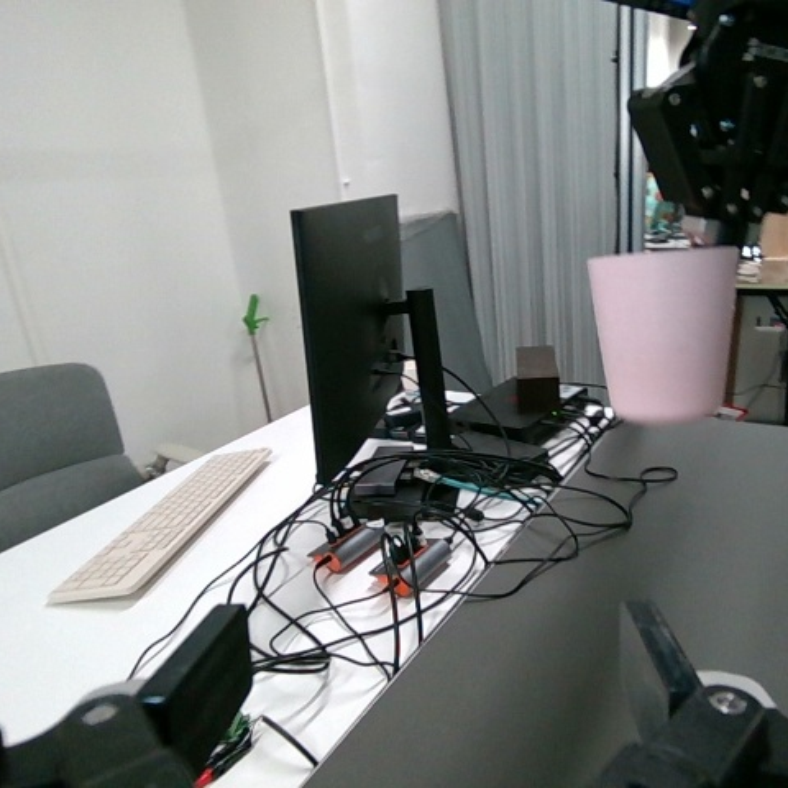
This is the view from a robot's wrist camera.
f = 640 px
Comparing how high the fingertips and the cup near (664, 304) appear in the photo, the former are lower.
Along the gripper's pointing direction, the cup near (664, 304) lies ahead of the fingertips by 6.9 inches.
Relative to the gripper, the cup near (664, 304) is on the right.
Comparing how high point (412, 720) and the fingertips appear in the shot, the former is lower.
